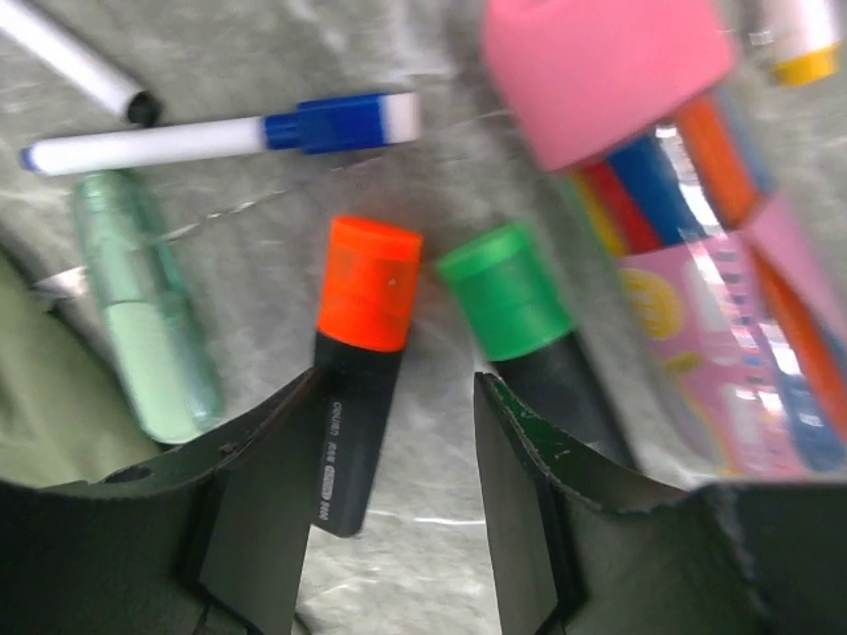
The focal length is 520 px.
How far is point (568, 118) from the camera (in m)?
0.099
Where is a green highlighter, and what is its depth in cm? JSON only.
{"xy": [166, 371], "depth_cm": 15.8}
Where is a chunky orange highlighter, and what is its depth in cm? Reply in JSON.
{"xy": [375, 257], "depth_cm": 13.3}
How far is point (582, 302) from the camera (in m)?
0.151
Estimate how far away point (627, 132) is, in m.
0.096
